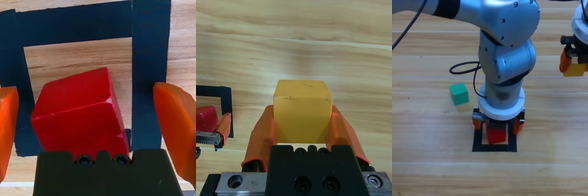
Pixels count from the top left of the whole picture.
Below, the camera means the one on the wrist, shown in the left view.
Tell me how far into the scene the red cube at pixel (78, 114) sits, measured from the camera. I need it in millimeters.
116
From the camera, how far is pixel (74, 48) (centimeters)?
14.1
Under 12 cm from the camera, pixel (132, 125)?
no
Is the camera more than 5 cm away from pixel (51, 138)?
yes
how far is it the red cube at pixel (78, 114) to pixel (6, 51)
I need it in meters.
0.062
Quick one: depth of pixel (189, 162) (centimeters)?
11.2
